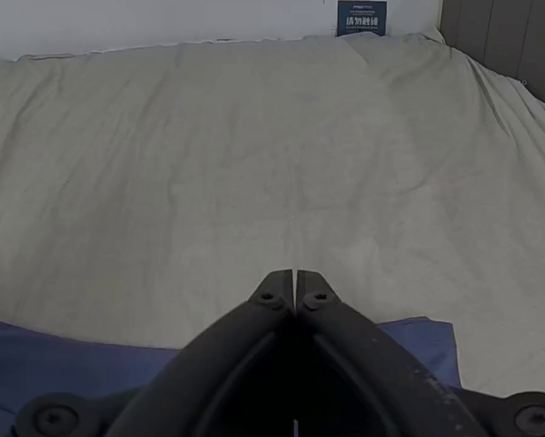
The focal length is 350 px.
Question: Looking at this photo, what's the depth of the spot at pixel (191, 302)?
Answer: about 34.8 cm

Question: Looking at this photo, what's the depth of the spot at pixel (461, 283)?
Answer: about 33.4 cm

Question: Looking at this photo, what's the depth of the spot at pixel (370, 266)?
Answer: about 36.4 cm

Question: Looking at this photo, what's the depth of the spot at pixel (95, 48)?
Answer: about 106.8 cm

Question: Looking at this photo, what's the depth of the spot at pixel (58, 45)?
Answer: about 105.1 cm

